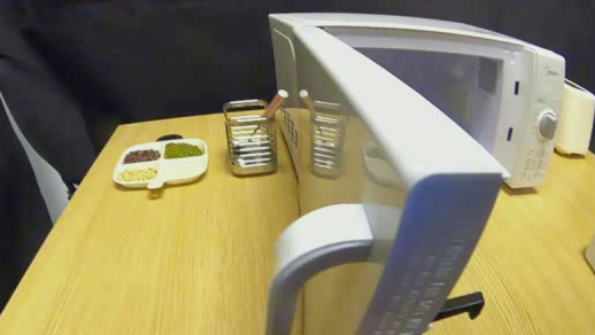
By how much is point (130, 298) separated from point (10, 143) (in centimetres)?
78.3

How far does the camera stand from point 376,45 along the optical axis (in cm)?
43.9

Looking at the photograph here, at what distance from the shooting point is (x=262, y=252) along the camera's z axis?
0.416m

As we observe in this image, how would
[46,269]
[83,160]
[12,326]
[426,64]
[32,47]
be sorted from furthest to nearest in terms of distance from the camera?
1. [83,160]
2. [32,47]
3. [426,64]
4. [46,269]
5. [12,326]

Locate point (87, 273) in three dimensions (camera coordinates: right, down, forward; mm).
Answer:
(-234, 140, 353)

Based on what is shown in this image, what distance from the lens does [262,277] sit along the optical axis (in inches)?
14.88

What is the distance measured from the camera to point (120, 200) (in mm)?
507

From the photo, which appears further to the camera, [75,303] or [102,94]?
[102,94]

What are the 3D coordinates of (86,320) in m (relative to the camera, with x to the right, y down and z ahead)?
(-0.198, 0.176, 0.289)

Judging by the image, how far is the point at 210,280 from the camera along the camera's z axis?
0.368 metres

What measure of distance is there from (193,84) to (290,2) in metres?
0.341

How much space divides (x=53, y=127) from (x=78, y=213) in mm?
587

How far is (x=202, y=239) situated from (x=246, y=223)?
6.4cm

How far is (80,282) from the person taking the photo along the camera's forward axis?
0.337 m

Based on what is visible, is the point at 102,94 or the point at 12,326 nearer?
the point at 12,326

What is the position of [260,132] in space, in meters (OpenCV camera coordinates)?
(-0.056, -0.060, 0.565)

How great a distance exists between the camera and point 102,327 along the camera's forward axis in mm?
285

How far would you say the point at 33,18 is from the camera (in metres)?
0.716

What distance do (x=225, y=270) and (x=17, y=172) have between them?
0.817 metres

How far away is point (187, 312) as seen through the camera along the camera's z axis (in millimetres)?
322

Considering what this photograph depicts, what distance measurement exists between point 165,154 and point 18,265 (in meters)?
0.645

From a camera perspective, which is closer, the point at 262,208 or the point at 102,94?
the point at 262,208

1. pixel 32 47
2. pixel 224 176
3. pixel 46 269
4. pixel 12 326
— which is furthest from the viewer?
pixel 32 47
